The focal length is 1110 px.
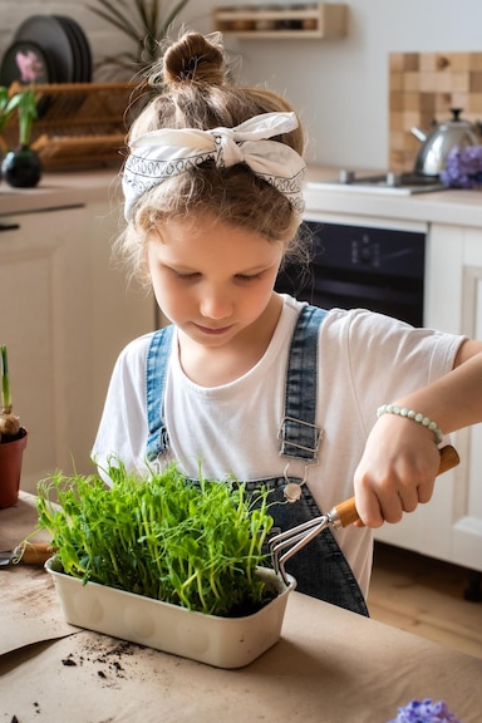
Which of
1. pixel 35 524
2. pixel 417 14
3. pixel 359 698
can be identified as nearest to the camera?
pixel 359 698

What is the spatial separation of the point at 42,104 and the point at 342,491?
2.38 m

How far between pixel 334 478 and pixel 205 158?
439 mm

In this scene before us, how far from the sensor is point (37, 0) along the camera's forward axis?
12.1 ft

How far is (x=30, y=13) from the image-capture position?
3.68m

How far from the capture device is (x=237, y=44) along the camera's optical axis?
396 cm

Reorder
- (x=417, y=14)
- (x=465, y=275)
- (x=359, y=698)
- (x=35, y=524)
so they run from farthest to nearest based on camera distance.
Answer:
(x=417, y=14), (x=465, y=275), (x=35, y=524), (x=359, y=698)

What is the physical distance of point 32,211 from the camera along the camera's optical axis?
9.79 feet

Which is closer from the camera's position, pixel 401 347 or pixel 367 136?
pixel 401 347

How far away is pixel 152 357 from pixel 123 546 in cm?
58

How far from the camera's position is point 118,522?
3.35 ft

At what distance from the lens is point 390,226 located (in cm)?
287

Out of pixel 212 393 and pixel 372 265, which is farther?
pixel 372 265

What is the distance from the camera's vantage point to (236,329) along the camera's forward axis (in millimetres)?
1325

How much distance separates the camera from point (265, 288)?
1.30 meters

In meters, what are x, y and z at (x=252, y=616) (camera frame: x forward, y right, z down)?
(0.96, 0.01, 0.22)

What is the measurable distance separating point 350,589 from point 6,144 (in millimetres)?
2428

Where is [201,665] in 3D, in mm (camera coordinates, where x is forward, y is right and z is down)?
(975, -35, 266)

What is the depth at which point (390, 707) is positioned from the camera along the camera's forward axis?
2.96 ft

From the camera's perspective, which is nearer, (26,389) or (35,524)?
(35,524)

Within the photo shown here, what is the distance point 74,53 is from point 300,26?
2.48ft

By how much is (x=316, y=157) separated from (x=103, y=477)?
8.85ft

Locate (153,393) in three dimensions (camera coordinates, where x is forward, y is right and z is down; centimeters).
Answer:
(154, -12, 4)
